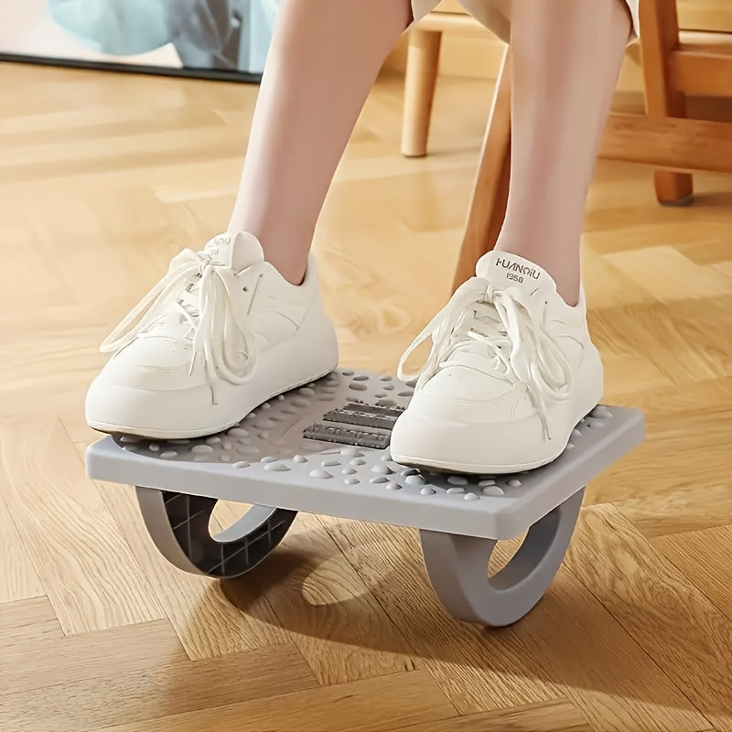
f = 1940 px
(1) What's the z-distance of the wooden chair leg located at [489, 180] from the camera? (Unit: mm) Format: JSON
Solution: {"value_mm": 2147}
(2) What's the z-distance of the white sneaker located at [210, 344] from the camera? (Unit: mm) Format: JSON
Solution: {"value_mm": 1540}
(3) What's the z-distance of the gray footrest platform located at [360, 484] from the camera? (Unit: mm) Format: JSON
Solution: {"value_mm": 1459}
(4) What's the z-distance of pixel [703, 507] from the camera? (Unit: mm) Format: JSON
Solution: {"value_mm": 1755}
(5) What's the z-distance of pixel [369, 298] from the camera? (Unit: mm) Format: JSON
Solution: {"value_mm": 2332}
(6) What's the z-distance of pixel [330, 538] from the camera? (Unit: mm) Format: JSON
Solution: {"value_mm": 1712}
